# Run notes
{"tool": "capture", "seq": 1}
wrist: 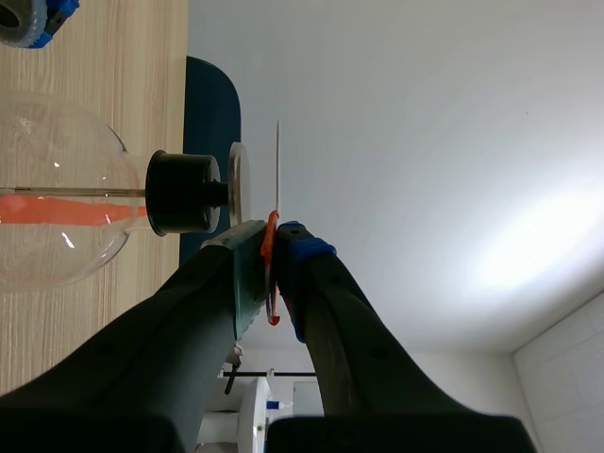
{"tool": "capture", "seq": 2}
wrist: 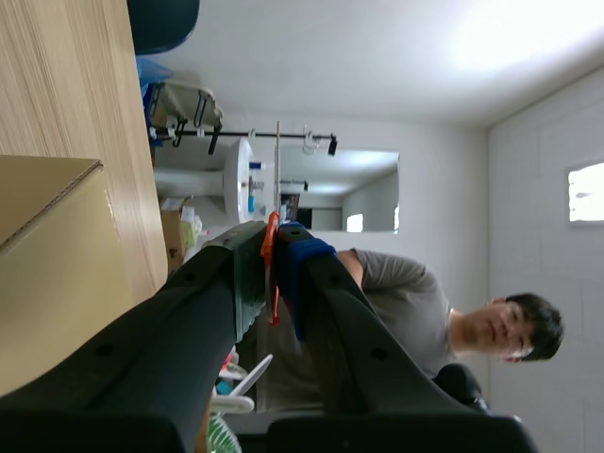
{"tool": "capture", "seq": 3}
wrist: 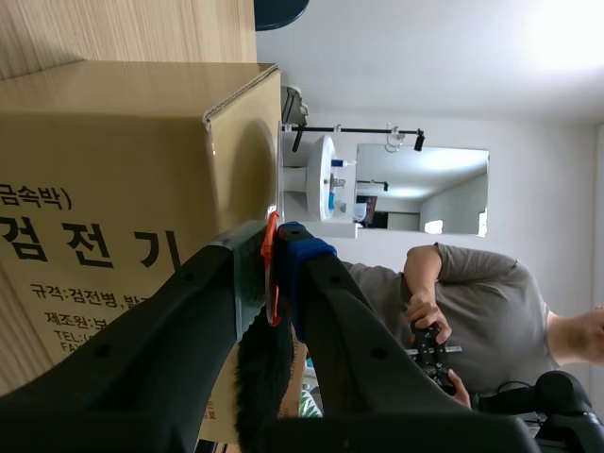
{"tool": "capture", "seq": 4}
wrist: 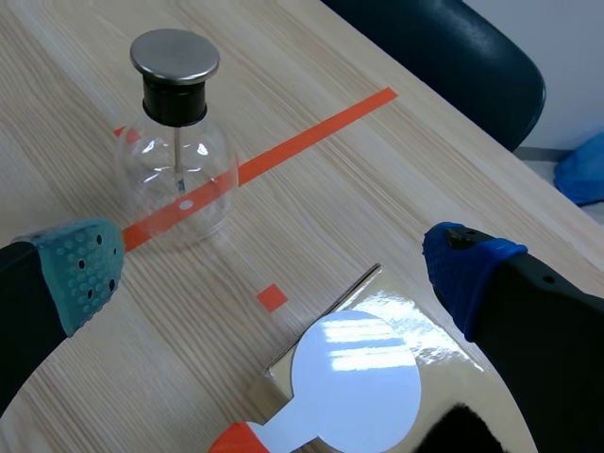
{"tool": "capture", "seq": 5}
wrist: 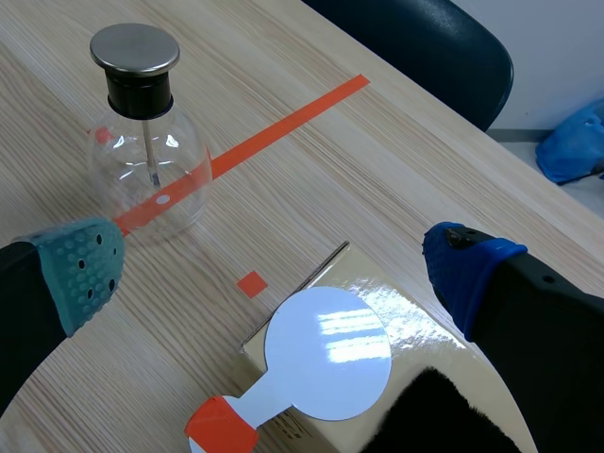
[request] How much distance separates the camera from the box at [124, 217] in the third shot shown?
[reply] 12.6 centimetres
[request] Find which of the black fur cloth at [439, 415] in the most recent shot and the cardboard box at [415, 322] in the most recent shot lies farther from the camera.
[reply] the cardboard box
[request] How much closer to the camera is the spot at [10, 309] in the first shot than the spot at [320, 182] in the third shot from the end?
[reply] 207.3 centimetres
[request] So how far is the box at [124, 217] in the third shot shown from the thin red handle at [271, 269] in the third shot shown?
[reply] 5.4 centimetres
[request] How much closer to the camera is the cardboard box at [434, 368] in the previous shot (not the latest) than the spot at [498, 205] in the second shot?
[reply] 244.3 centimetres
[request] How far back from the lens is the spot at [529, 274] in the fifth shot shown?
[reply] 7.6 centimetres
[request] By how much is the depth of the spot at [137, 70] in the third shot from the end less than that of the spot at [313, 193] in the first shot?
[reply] 127.0 centimetres
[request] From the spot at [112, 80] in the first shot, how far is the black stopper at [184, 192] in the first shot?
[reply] 24.7 centimetres
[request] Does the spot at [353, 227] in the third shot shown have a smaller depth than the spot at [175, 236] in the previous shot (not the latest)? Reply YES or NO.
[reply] NO
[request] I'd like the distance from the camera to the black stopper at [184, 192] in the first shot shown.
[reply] 16.1 centimetres
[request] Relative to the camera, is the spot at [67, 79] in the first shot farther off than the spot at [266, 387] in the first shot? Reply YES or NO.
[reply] NO
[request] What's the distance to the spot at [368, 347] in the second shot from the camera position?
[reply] 6.8 centimetres
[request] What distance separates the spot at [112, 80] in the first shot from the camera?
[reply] 33.7 centimetres
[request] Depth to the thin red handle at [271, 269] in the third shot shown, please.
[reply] 12.1 centimetres
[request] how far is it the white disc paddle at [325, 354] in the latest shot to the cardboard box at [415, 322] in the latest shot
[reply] 5.9 centimetres
